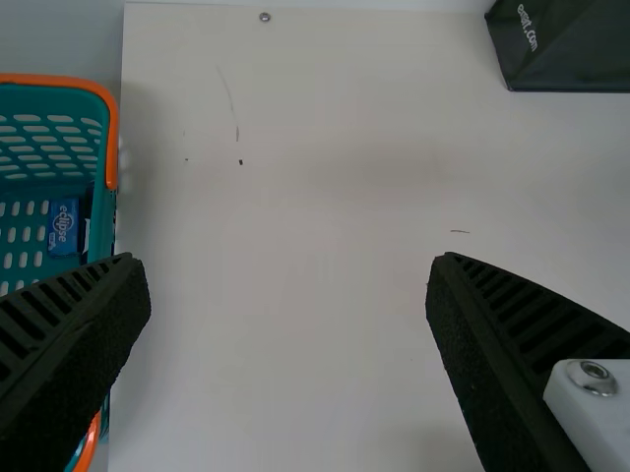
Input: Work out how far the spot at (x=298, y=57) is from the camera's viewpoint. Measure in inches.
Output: 19 in
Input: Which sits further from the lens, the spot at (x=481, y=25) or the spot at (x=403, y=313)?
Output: the spot at (x=481, y=25)
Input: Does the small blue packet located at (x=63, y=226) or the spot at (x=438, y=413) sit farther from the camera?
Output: the small blue packet located at (x=63, y=226)
